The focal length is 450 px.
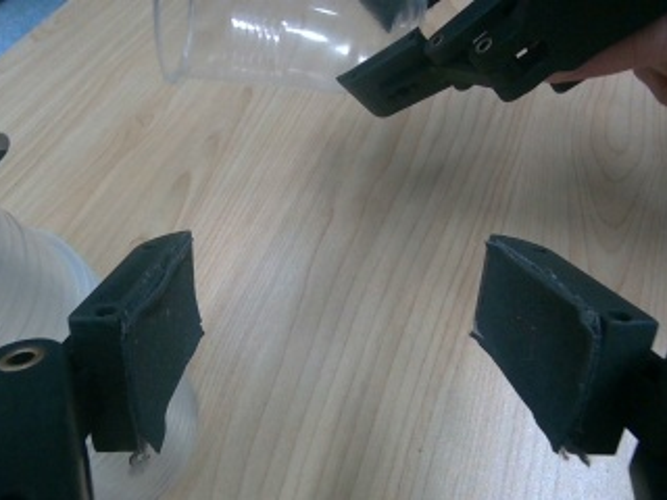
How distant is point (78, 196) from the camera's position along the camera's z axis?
264mm

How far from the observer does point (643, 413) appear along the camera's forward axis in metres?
0.07

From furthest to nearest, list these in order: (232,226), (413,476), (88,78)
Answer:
1. (88,78)
2. (232,226)
3. (413,476)

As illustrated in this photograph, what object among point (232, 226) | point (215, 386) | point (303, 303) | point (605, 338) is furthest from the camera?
point (232, 226)

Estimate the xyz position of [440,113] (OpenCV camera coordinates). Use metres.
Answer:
(0.063, -0.082, 0.276)

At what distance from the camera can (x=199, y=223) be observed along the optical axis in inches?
9.55

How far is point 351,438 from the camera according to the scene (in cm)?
17.5

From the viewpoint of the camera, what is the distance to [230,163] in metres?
0.27

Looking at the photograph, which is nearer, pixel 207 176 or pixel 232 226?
pixel 232 226

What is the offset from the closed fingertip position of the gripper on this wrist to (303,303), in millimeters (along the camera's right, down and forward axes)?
(-14, 17, 96)

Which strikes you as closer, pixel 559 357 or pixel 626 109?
pixel 559 357

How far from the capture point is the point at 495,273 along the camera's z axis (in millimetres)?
100

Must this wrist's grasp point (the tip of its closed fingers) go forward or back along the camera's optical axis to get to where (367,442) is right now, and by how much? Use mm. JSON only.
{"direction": "forward", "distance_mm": 59}

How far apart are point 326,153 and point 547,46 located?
0.489 feet

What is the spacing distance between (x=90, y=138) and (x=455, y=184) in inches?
9.39

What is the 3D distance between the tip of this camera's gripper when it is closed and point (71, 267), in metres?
0.07

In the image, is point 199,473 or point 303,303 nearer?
point 199,473

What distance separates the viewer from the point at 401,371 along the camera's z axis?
0.617 ft

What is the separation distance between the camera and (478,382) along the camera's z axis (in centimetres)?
18.4

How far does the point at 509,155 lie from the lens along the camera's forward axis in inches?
9.94

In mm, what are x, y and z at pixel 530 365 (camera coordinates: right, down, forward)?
(37, 22, 88)

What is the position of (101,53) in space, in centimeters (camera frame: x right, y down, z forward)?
(-19.2, -16.3, 35.8)

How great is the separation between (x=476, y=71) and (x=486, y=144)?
0.394 feet

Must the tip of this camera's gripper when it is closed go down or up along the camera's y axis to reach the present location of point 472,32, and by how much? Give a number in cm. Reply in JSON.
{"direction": "up", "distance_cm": 7.5}

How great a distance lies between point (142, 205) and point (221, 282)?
0.08 m

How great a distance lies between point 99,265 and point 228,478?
0.434 feet

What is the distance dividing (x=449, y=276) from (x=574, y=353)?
0.14 metres
